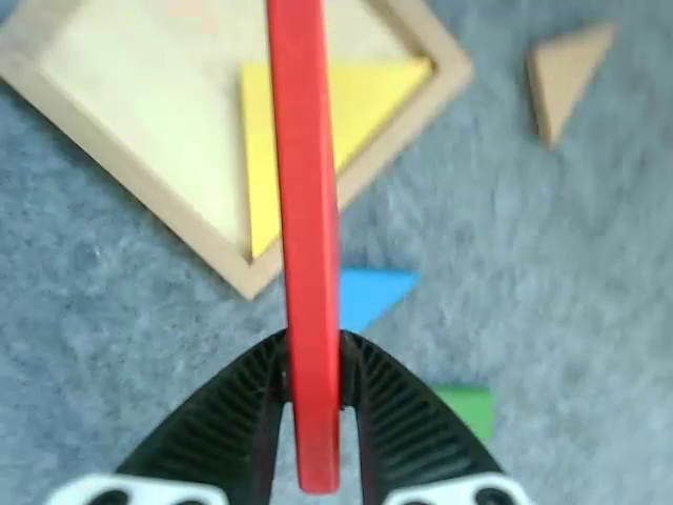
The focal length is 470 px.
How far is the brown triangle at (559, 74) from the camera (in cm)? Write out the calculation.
Physical size ≈ 2.6 cm
Edges: (528, 57), (585, 89)
Apparent size = √((585 - 528)² + (89 - 57)²) = 65 px
Distance = focal length · physical size / apparent size = 470 · 2.6 / 65 = 18.8 cm
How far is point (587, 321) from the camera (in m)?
0.211
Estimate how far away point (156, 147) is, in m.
0.175
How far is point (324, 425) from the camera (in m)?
0.105
